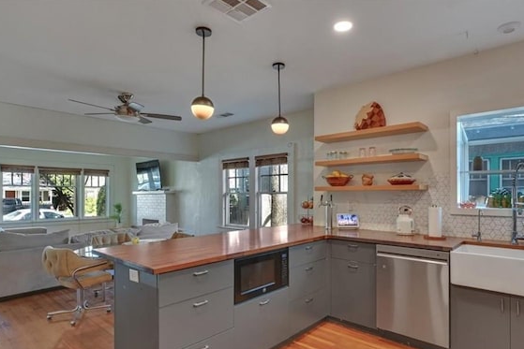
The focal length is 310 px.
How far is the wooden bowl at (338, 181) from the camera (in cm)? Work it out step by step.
Edge pixels: (324, 178), (351, 178)
Physical span ≈ 33.5 cm
Span in pixels = 351 − 324 = 27 px
Depth = focal length × physical span / span in pixels = 310 × 33.5 / 27 = 384.6 cm
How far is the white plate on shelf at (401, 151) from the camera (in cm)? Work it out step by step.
Edge pixels: (388, 151), (418, 150)
Physical span ≈ 31.0 cm
Span in pixels = √((418 − 388)² + (151 − 150)²) = 30 px
Depth = focal length × physical span / span in pixels = 310 × 31.0 / 30 = 320.3 cm
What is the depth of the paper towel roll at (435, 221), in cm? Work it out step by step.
Edge pixels: (435, 205), (435, 237)
Physical span ≈ 31.1 cm
Span in pixels = 237 − 205 = 32 px
Depth = focal length × physical span / span in pixels = 310 × 31.1 / 32 = 301.3 cm
